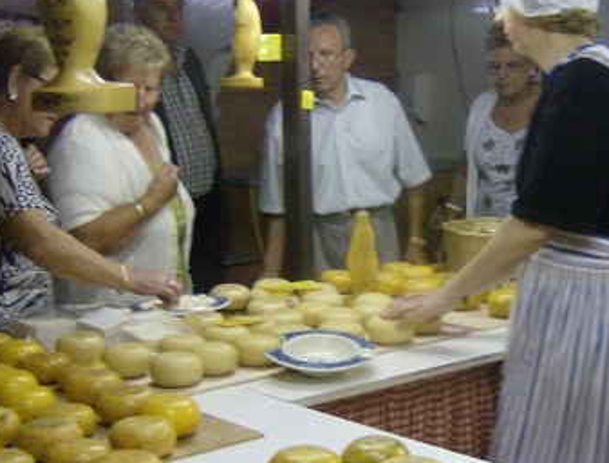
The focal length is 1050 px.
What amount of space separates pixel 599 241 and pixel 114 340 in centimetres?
124

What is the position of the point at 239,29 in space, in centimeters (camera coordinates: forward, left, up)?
(342, 21, 65)

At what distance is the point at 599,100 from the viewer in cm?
242

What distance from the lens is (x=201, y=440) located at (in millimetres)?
2084

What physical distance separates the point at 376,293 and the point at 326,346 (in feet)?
1.87

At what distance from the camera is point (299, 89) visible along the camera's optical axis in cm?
374

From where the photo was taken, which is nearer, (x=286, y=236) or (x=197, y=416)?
(x=197, y=416)

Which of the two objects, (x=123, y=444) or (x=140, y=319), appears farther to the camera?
(x=140, y=319)

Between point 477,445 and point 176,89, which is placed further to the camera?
point 176,89

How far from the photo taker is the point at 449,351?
2851 mm

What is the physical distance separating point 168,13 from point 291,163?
1.17 metres

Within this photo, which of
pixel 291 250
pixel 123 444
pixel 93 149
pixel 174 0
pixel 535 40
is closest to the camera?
pixel 123 444

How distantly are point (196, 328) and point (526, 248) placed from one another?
95 centimetres

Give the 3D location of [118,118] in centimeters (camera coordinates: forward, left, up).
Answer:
(331, 58, 35)

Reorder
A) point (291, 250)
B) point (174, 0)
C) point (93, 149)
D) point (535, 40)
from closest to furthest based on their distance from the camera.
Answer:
point (535, 40), point (93, 149), point (291, 250), point (174, 0)

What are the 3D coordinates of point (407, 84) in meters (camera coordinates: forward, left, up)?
(8.11, -0.80, 1.15)

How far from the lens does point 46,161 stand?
3497 mm

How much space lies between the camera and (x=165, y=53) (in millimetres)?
3345

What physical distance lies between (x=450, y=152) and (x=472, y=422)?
518 centimetres

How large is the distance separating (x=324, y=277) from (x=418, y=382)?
95 centimetres

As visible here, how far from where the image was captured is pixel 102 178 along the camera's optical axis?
3226 millimetres

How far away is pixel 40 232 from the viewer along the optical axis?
2.84 meters

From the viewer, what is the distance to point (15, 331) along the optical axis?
280 cm
